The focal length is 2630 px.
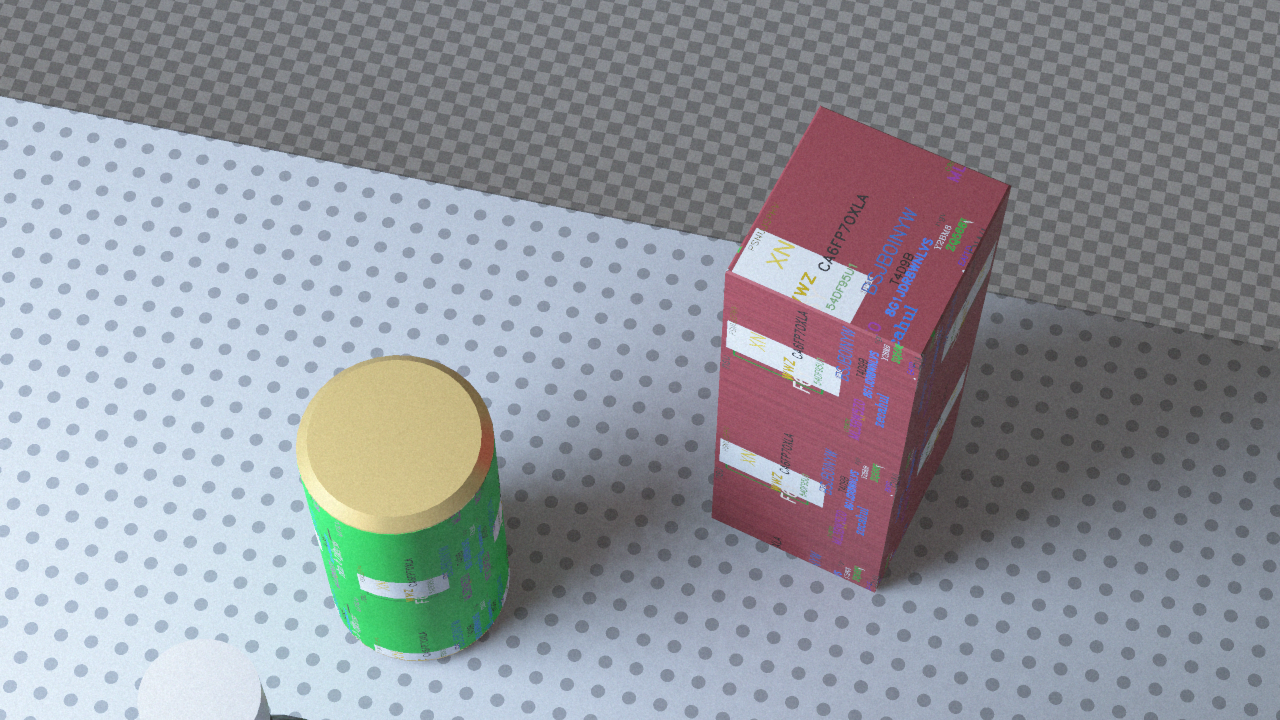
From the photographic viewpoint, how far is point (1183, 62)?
197.1cm

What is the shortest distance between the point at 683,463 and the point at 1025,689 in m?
0.154

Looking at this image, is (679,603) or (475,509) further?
(679,603)

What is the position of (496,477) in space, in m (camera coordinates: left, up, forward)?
(0.049, -0.040, 0.888)

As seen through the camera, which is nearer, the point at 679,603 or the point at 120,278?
the point at 679,603

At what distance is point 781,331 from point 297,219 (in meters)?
0.283

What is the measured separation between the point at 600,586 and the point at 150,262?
227mm

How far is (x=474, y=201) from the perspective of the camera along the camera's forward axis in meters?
1.055

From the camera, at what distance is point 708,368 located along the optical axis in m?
1.020

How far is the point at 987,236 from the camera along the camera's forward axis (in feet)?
2.744

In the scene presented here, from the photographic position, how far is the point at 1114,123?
1946 mm

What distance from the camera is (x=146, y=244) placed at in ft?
3.431

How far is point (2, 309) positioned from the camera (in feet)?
3.386

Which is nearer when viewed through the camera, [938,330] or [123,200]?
[938,330]

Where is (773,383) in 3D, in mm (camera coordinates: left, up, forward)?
(-44, -8, 872)

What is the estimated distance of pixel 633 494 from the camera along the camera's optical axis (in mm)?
994

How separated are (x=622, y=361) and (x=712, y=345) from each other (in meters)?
0.036
